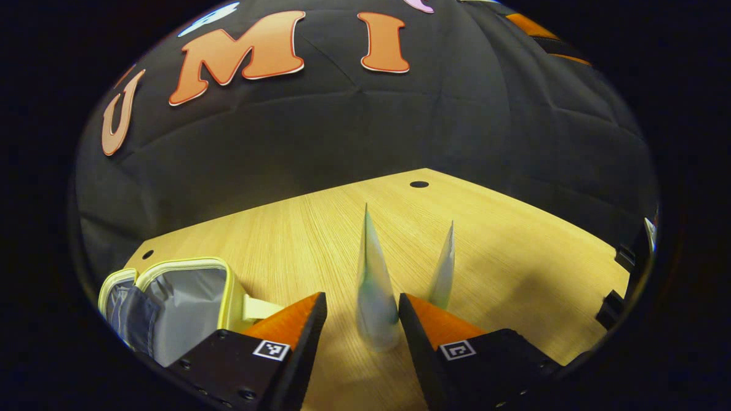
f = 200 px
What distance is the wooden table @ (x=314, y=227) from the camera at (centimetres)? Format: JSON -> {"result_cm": 40.5}
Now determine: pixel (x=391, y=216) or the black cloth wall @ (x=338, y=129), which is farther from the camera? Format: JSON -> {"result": "black cloth wall @ (x=338, y=129)"}
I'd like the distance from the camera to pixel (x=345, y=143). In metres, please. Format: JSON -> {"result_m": 0.544}
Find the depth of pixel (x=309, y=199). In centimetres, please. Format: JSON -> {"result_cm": 54.8}
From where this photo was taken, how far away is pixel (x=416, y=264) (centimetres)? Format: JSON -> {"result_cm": 27.2}
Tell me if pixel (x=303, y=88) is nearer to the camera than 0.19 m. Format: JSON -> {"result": false}
